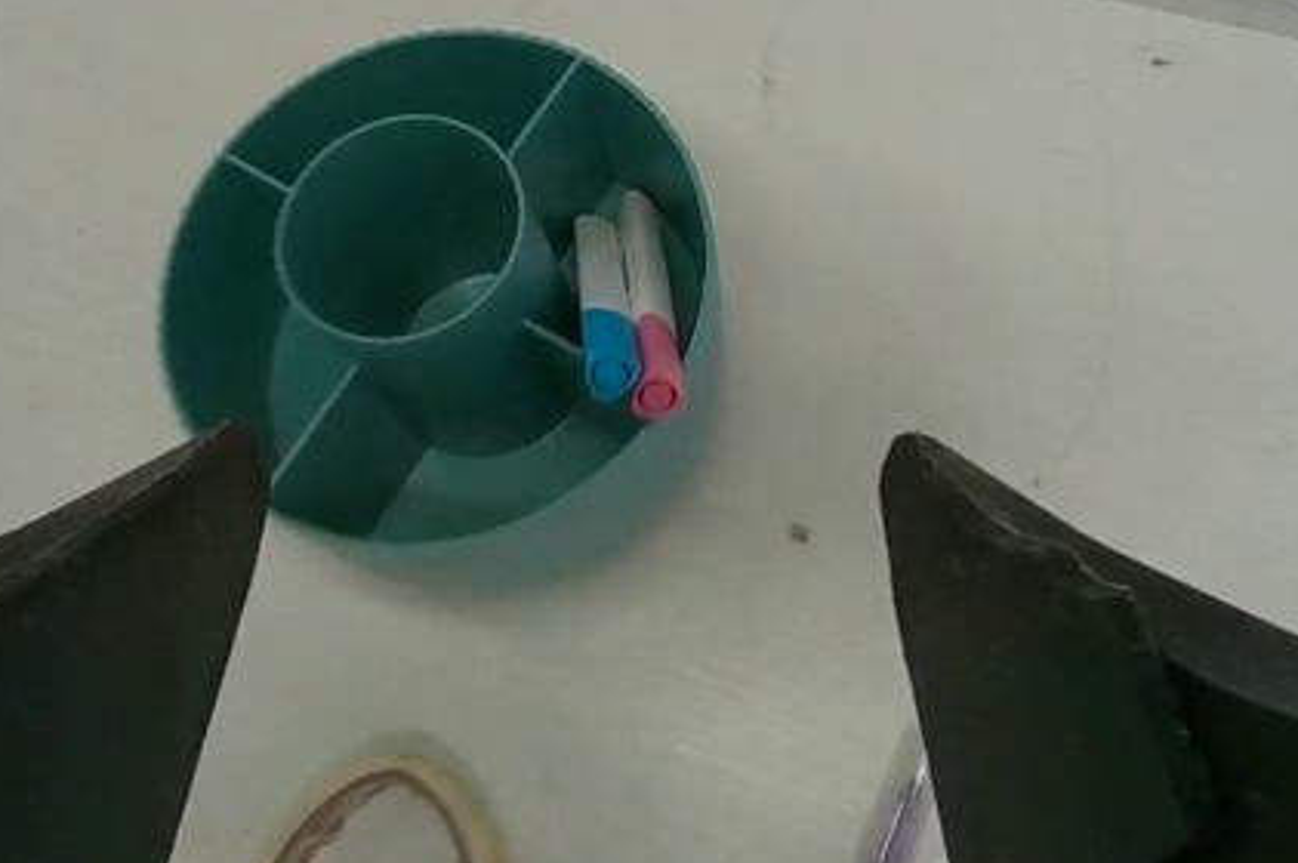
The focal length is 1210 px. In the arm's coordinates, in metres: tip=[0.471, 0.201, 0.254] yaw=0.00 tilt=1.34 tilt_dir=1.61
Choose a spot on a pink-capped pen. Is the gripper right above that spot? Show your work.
Pink-capped pen: at (649, 334)
Going straight down, the gripper lands at: (721, 723)
Gap right in the image ≈ -0.006 m
Gap up in the image ≈ 0.074 m
Image right, in the arm's axes = (cos(yaw), sin(yaw)) = (cos(0.00), sin(0.00)) = (1.000, 0.000)
Image up, in the arm's axes = (-sin(yaw), cos(yaw)) = (0.000, 1.000)
Move = gap right · image right + gap up · image up = -0.006 · (1.000, 0.000) + 0.074 · (0.000, 1.000) = (-0.006, 0.074) m
Goal = tip + move = (0.471, 0.201) + (-0.006, 0.074) = (0.465, 0.275) m
Distance to move = √((-0.006)² + 0.074²) = 0.074 m
Lined up (within 0.02 m)? 0.074 ≥ 0.02, so no
